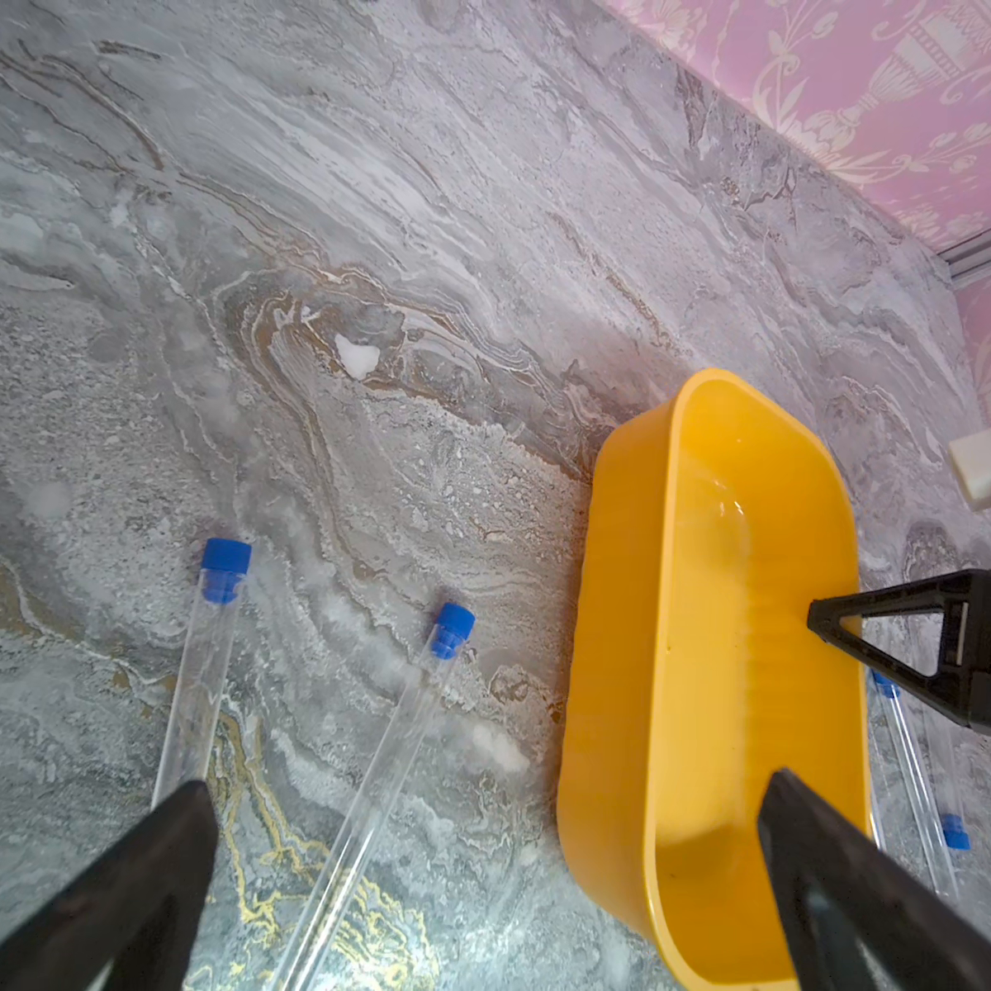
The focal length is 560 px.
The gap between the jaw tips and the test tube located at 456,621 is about fourteen centimetres.
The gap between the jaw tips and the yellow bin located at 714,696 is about twenty-seven centimetres.
